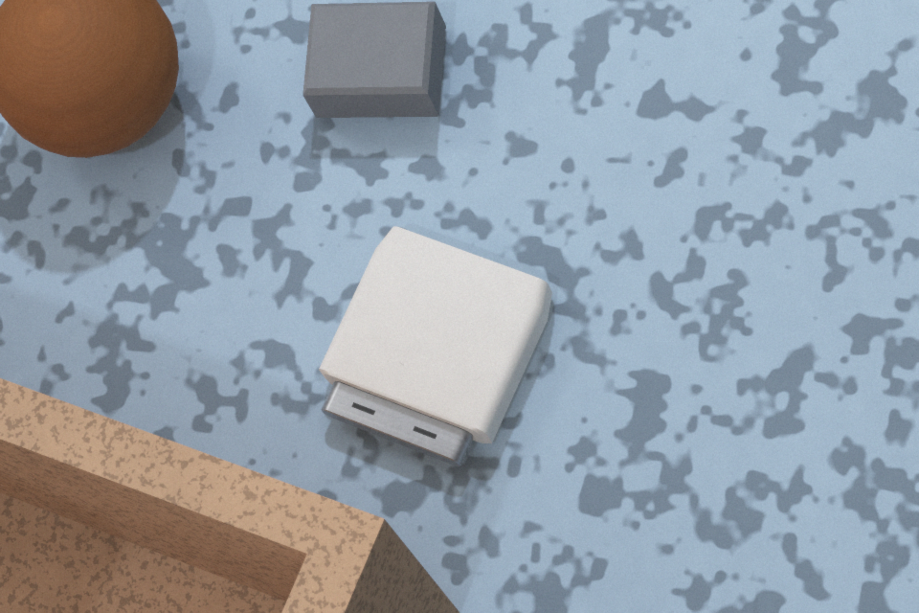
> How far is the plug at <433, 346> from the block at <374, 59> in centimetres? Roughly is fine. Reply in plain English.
The distance of the plug at <433, 346> from the block at <374, 59> is about 7 cm.
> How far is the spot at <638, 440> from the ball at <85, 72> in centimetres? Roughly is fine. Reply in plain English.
The distance of the spot at <638, 440> from the ball at <85, 72> is about 14 cm.
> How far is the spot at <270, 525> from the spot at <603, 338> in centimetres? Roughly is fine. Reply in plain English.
The distance of the spot at <270, 525> from the spot at <603, 338> is about 11 cm.
